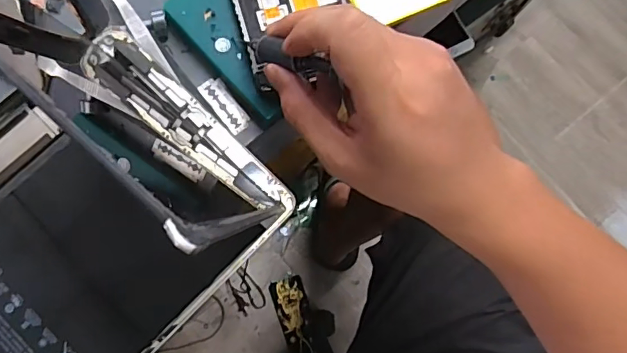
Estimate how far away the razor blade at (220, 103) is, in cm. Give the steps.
Opposite edges: (205, 81), (244, 131)
Actual size ≈ 4.3 cm
Size in pixels = √((244 - 205)² + (131 - 81)²) = 63 px
Focal length ≈ 490 px
Depth = focal length × actual size / size in pixels = 490 × 4.3 / 63 = 33.4 cm
